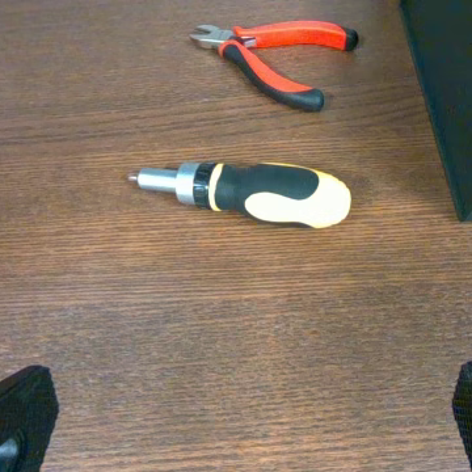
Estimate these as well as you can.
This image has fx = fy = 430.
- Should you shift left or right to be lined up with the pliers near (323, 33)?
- The pliers near (323, 33)? right.
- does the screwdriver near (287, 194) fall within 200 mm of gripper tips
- yes
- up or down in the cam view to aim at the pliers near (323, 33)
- The answer is up.
